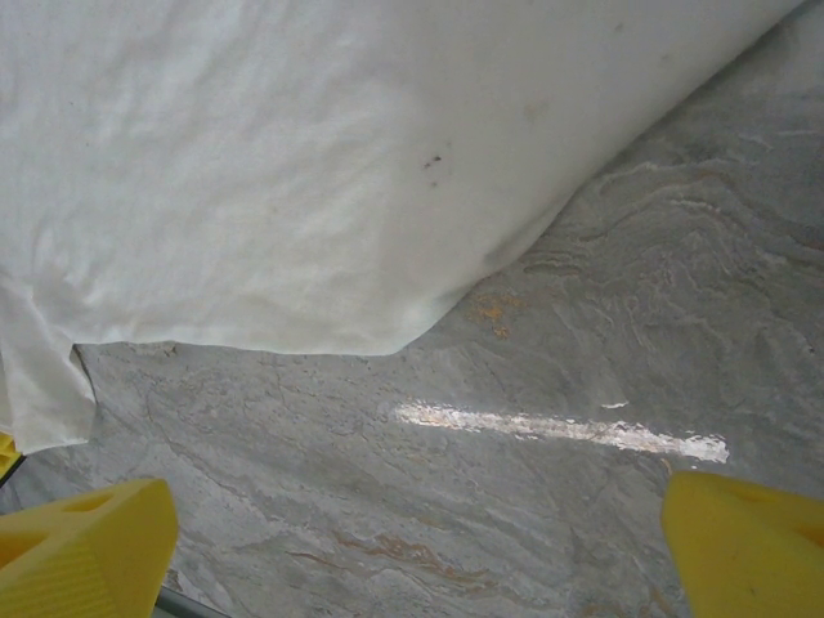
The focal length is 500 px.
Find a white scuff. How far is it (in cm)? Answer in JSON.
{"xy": [634, 437], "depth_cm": 15.0}
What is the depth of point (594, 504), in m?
0.162
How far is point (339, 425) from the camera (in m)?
0.211
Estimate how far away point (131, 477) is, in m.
0.317
